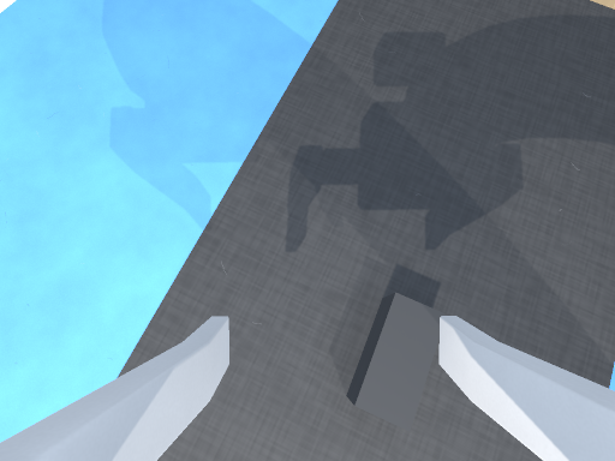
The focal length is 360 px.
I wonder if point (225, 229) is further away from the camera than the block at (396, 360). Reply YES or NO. YES
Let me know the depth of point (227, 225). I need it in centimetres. Its depth is about 26.0 centimetres.
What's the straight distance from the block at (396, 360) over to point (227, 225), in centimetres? approx 14.6 centimetres
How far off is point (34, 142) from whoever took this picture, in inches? Estimated at 10.8 inches.
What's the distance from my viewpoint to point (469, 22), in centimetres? Maybe 32.1 centimetres.
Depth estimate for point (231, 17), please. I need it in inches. It's 12.4 inches away.
